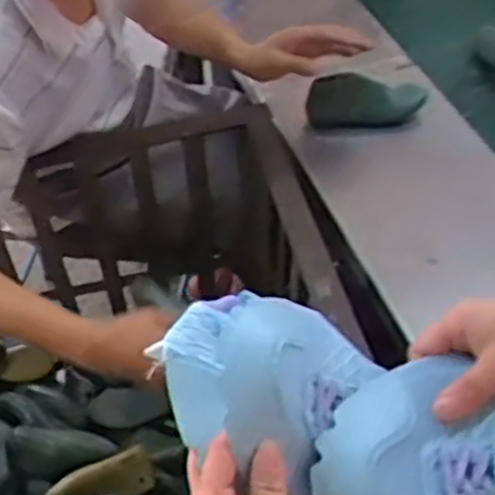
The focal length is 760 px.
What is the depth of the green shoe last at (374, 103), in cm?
108.4
